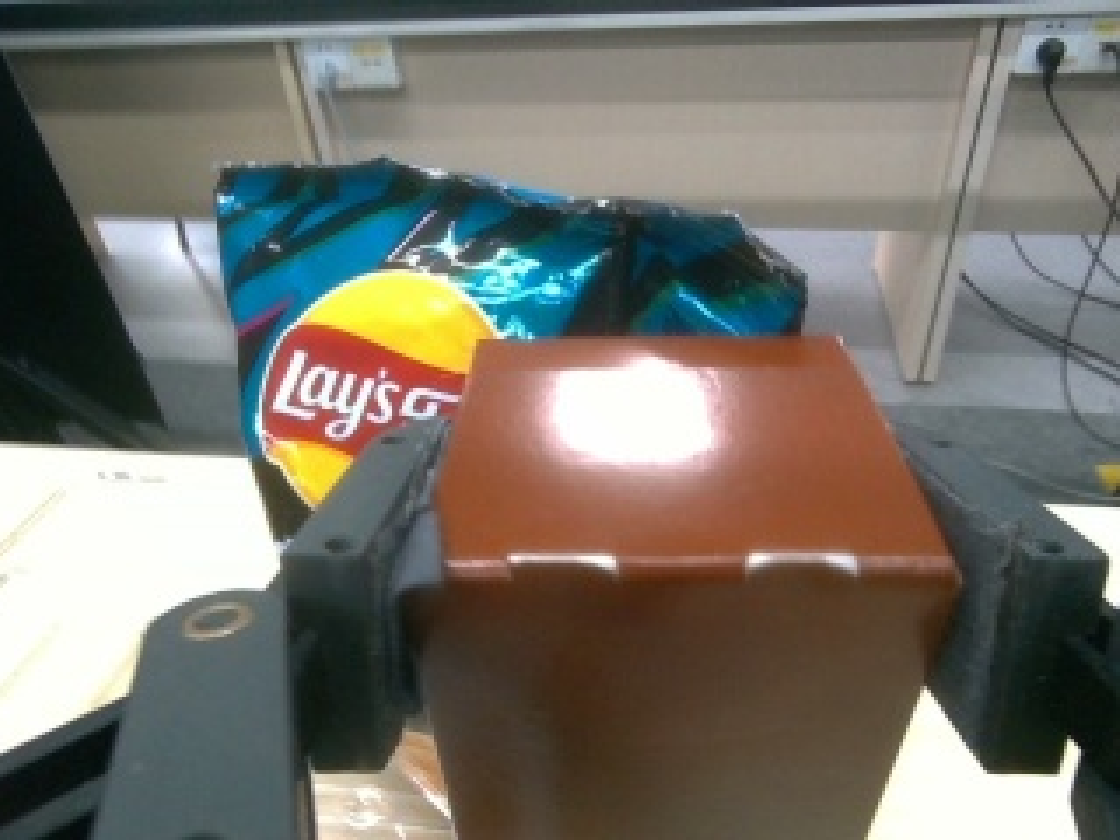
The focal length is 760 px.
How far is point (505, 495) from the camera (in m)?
0.079
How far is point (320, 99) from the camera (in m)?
1.361
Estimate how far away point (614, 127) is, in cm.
133.3
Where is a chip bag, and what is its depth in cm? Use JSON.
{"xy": [393, 260], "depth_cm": 15.4}
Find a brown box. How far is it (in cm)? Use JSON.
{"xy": [677, 628], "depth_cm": 7.7}
